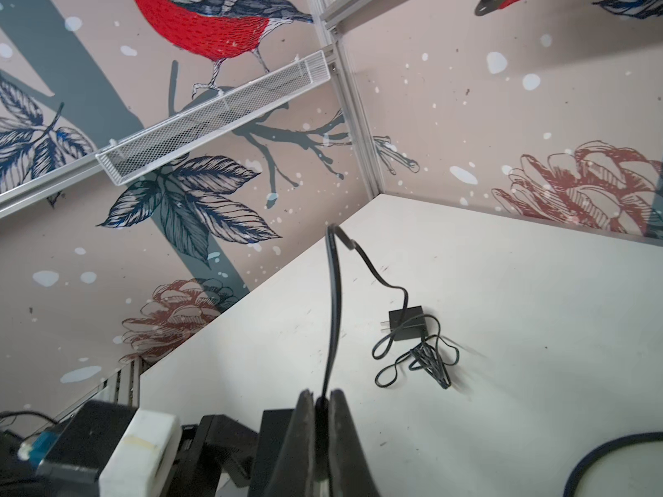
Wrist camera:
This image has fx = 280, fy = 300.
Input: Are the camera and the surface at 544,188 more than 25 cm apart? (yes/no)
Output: Yes
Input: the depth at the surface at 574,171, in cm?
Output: 45.3 cm
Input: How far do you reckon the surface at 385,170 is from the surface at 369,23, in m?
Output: 0.323 m
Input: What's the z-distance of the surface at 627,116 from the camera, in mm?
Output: 376 mm
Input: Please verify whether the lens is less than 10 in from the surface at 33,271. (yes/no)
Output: No
